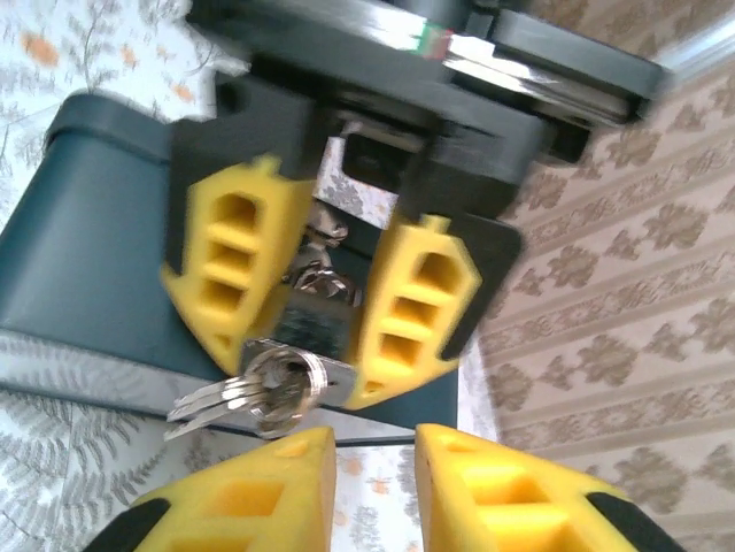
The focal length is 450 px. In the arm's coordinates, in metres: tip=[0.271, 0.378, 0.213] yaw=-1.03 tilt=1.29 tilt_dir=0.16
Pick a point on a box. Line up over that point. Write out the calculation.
Box: pixel (93, 332)
Going straight down, the gripper lands at: (6, 544)
Offset right in the picture ~ -0.043 m (as if seen from straight overhead; perspective puts the point's pixel right of the landing spot)
Offset up in the picture ~ 0.030 m
Picture right, in the arm's axes = (cos(yaw), sin(yaw)) = (cos(-1.03), sin(-1.03)) = (0.515, -0.857)
Picture up, in the arm's axes = (-sin(yaw), cos(yaw)) = (0.857, 0.515)
Move = offset right * picture right + offset up * picture up = -0.043 * (0.515, -0.857) + 0.030 * (0.857, 0.515) = (0.004, 0.052) m
Goal = tip + move = (0.271, 0.378) + (0.004, 0.052) = (0.275, 0.430) m
Distance to move = sqrt(0.004**2 + 0.052**2) = 0.052 m
Lined up already (within 0.02 m)? 0.052 >= 0.02, so no
